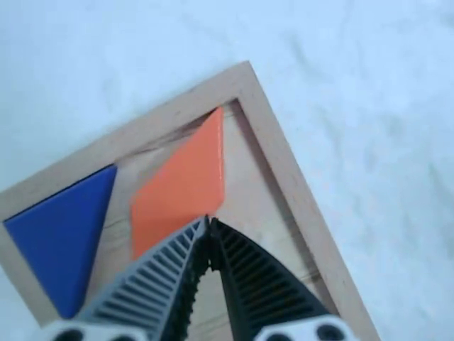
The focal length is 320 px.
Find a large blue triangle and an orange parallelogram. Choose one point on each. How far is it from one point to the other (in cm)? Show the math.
Large blue triangle: at (55, 234), depth: about 11.8 cm
Orange parallelogram: at (185, 191), depth: about 11.7 cm
Gap across the image: about 5.0 cm
Depth gap = 11.8 - 11.7 = 0.1 cm
Total distance = sqrt(gap across the image^2 + depth gap^2) = sqrt(5.0^2 + 0.1^2) = 5.0 cm
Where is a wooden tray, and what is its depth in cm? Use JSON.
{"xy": [270, 205], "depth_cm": 11.8}
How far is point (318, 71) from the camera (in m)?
0.107
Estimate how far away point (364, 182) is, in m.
0.116
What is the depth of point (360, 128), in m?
0.112
